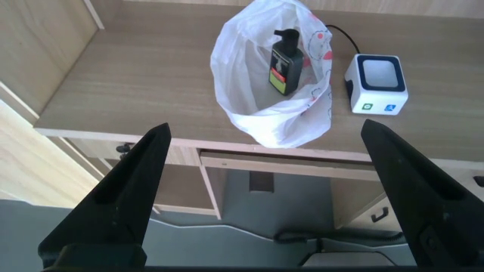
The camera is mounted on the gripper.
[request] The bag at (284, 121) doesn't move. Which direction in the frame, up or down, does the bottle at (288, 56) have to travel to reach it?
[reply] down
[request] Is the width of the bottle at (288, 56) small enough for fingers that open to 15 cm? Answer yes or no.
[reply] Yes
